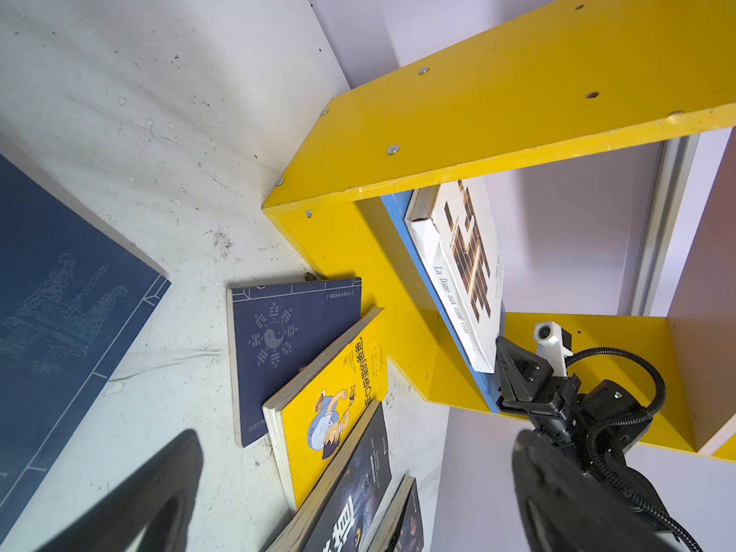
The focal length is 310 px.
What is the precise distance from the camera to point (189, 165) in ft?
0.821

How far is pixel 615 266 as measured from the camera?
2.050 feet

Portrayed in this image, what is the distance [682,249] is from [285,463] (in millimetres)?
710

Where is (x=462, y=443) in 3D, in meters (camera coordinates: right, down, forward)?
(0.236, 0.394, 0.792)

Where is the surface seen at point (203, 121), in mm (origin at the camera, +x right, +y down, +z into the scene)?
(-141, -124, 261)

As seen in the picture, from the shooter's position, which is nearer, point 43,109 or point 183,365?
point 43,109

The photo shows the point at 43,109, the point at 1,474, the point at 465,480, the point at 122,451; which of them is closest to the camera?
the point at 1,474

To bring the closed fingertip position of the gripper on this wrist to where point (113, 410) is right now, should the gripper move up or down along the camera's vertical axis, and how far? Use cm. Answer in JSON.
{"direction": "down", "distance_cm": 3.3}

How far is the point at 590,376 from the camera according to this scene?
0.537 meters

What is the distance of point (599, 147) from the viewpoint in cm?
16.9

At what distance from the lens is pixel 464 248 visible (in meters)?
0.329

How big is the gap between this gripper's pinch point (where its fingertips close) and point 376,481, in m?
0.422

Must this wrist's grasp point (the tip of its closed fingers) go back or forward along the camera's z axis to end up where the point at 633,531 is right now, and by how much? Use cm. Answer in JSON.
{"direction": "back", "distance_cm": 3.2}

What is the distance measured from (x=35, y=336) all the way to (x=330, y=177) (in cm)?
21.8

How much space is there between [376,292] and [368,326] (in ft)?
0.255

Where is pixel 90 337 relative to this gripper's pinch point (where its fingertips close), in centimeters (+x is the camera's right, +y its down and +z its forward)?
(-16.6, -1.5, 9.1)

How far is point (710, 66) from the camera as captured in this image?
15.6 centimetres

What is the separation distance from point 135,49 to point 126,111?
46mm

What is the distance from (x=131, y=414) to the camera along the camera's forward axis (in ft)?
0.693

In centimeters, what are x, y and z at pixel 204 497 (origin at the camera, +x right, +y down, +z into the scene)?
(-13.4, 17.0, 25.3)

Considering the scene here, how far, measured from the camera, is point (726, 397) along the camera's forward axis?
0.355m

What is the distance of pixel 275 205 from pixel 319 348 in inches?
6.22

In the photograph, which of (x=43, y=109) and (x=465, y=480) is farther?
(x=465, y=480)

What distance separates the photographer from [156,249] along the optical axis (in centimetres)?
22.8

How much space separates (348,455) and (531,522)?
32.4cm

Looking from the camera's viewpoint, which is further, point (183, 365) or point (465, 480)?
point (465, 480)

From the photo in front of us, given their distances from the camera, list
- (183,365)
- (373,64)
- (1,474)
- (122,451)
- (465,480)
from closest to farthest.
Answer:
(1,474)
(122,451)
(183,365)
(373,64)
(465,480)
